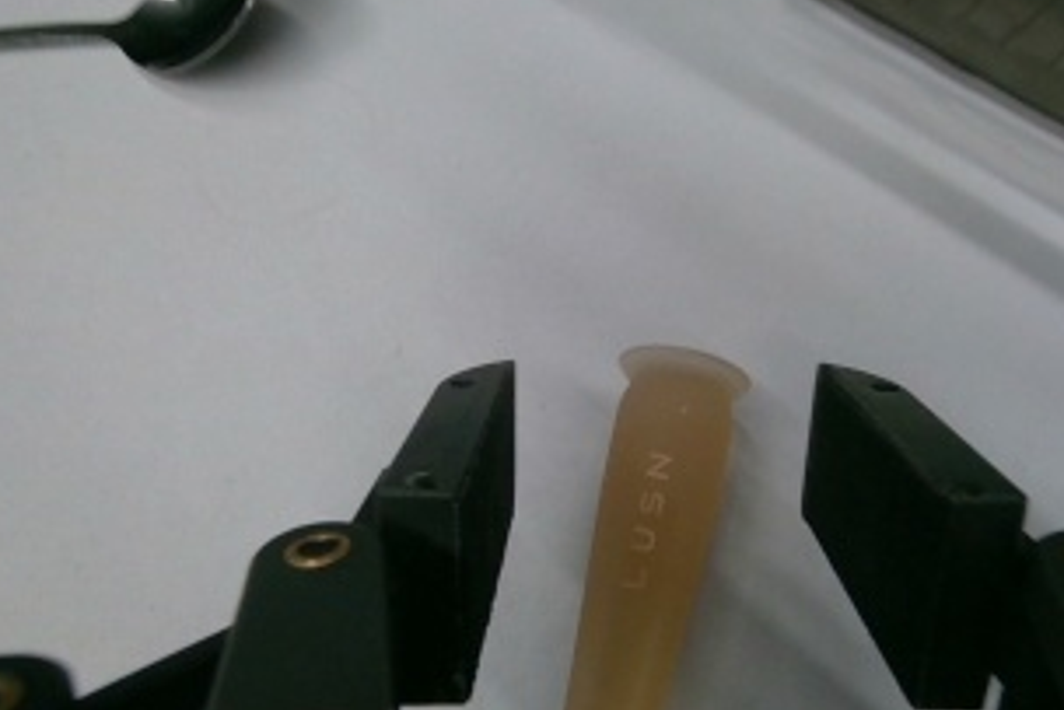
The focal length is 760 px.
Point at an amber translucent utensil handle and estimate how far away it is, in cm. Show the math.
Pixel: (642, 575)
Endpoints: (588, 559), (702, 578)
Size in the image = sqrt((702 - 588)^2 + (578 - 559)^2) = 116 px
Real size ≈ 1.7 cm
Depth = focal length * real size / size in the image = 760 * 1.7 / 116 = 11.1 cm
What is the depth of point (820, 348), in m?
0.13
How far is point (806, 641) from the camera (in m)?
0.11
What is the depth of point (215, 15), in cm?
16.0
